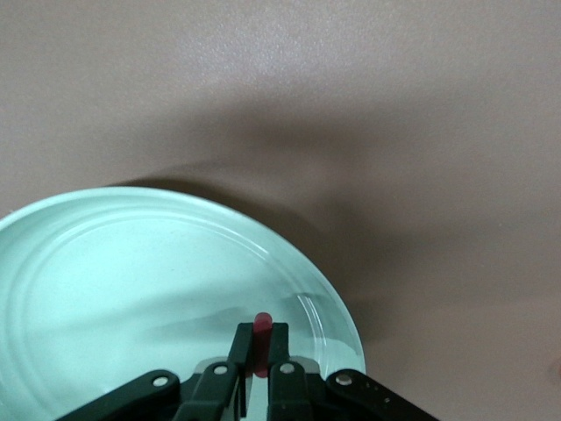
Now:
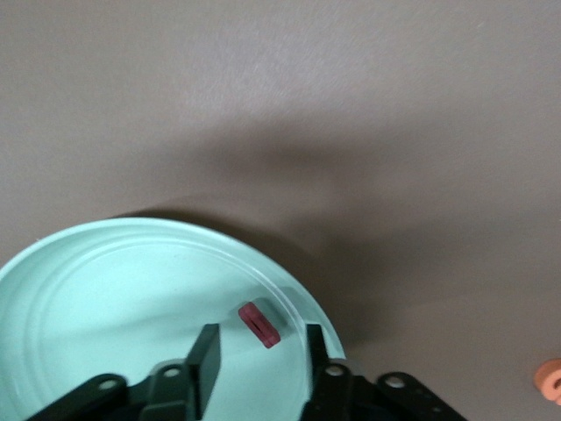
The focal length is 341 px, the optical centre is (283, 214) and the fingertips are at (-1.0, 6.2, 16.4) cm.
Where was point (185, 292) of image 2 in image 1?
[184, 274]
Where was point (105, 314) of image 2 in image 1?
[97, 298]
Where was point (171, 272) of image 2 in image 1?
[168, 250]
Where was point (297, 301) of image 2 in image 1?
[309, 285]
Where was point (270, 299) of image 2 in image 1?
[280, 282]
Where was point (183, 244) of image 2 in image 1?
[181, 218]
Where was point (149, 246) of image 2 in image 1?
[142, 220]
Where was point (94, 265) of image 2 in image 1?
[80, 241]
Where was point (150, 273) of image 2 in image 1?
[144, 251]
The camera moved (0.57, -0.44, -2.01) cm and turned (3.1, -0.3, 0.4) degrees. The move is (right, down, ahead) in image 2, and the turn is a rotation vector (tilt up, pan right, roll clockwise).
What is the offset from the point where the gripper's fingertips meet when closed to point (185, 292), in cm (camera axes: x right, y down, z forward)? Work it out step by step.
Same point in image 1: (184, 274)
Lens distortion: small
Corrected for the turn = (184, 274) rotated by (-3.1, 0.3, -0.4) degrees = (185, 294)
Shift in y = 294 - 292 = 2 px, too small to triangulate
Depth by eye: about 17.7 cm
Right of the camera = (x - centre x) * depth / focal length = (185 - 283) * 17.7 / 341 = -5.1 cm
Down from the camera = (y - centre y) * depth / focal length = (292 - 214) * 17.7 / 341 = 4.0 cm
From the fingertips = (right, down, depth) - fingertips = (-5.1, 4.0, 17.7) - (-1.0, 6.2, 16.4) = (-4.1, -2.2, 1.3) cm
Between the fingers? no
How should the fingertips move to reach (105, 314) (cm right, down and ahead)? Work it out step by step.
Same point in image 1: (97, 298)
Lens distortion: small
Corrected for the turn = (97, 298) rotated by (-3.1, 0.3, -0.4) degrees = (97, 319)
Shift in x = 97 - 105 = -8 px, too small to triangulate
Depth by eye: about 18.2 cm
Right of the camera = (x - centre x) * depth / focal length = (105 - 283) * 18.2 / 341 = -9.5 cm
Down from the camera = (y - centre y) * depth / focal length = (314 - 214) * 18.2 / 341 = 5.3 cm
From the fingertips = (right, down, depth) - fingertips = (-9.5, 5.3, 18.2) - (-1.0, 6.2, 16.4) = (-8.5, -0.9, 1.8) cm
Between the fingers? no
